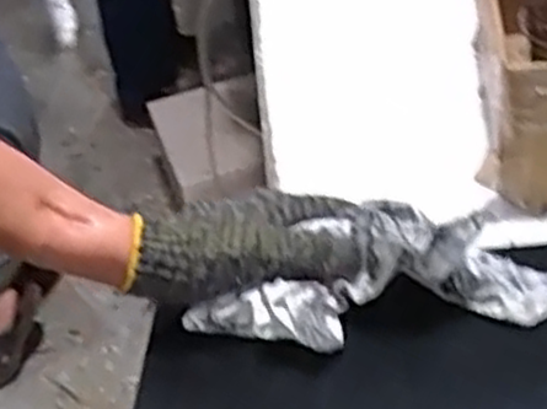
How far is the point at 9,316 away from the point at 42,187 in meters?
1.406

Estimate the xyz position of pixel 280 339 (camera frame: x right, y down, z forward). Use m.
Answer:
(0.005, 0.079, 0.523)

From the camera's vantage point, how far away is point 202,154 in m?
2.106

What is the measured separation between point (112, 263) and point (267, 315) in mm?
94

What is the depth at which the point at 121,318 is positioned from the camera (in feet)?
6.556

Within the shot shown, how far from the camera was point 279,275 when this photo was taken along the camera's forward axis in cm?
51.8

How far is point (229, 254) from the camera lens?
1.682ft

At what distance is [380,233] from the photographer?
514 mm

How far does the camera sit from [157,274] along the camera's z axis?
524 mm

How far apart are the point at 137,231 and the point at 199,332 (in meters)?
0.070

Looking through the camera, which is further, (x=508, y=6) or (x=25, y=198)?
(x=508, y=6)

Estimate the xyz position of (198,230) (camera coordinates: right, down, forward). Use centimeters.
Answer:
(-4.3, 1.5, 51.7)

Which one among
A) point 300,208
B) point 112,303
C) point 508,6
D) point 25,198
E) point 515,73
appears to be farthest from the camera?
point 112,303

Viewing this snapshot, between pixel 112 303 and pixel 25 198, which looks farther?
pixel 112 303

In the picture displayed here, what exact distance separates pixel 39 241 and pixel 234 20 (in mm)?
2327

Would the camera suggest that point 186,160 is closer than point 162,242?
No

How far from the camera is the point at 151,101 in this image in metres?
2.262

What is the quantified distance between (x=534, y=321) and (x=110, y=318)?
1.591m

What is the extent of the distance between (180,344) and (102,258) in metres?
0.070

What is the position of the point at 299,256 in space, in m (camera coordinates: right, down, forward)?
(0.015, 0.030, 0.523)

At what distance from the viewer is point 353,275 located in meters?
0.524

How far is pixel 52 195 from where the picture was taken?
51.7 cm

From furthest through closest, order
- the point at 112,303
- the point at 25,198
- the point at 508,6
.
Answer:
the point at 112,303, the point at 508,6, the point at 25,198
